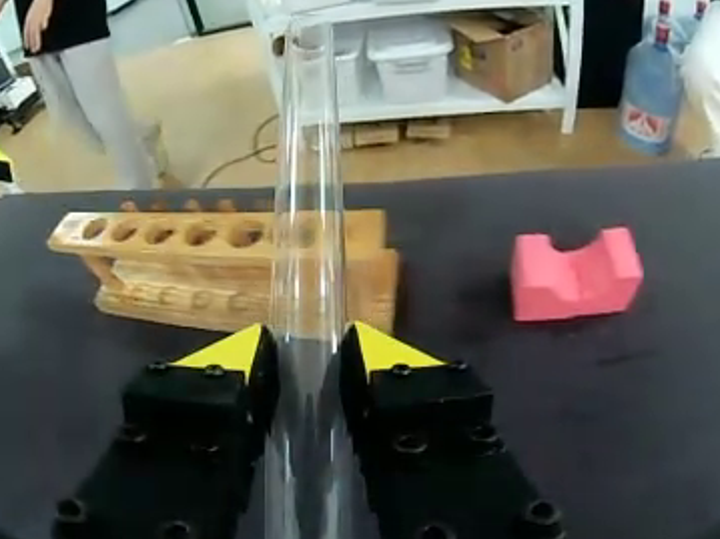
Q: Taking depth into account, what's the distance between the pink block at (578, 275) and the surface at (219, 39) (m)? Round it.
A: 3.42
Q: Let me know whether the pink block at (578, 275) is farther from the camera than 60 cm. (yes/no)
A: no
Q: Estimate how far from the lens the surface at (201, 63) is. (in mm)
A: 2580
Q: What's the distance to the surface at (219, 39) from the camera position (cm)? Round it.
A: 287
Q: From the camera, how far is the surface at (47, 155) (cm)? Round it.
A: 218
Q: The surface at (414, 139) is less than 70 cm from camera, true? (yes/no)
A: no
